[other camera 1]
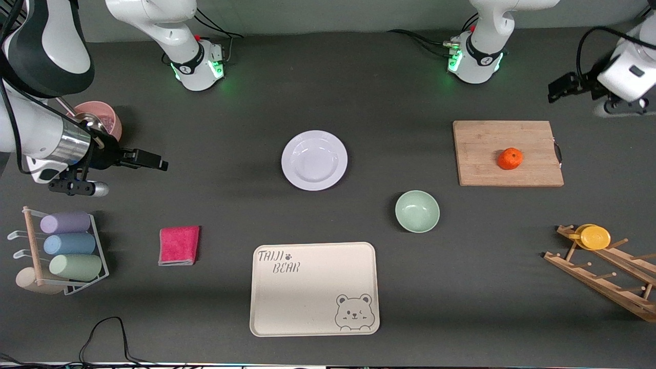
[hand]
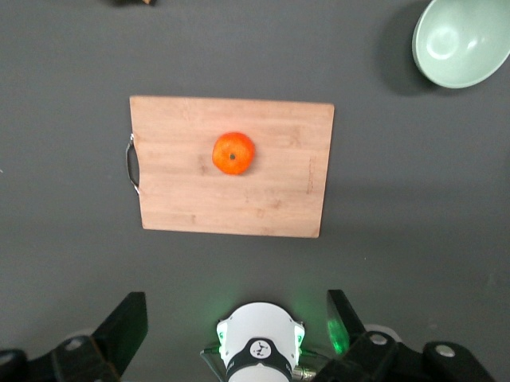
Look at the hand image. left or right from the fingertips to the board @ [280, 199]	Right.
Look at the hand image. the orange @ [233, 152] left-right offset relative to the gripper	Left 0.027 meters.
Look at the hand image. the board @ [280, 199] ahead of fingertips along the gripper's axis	0.385 meters.
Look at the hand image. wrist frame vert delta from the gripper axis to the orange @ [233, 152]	Up 0.098 meters.
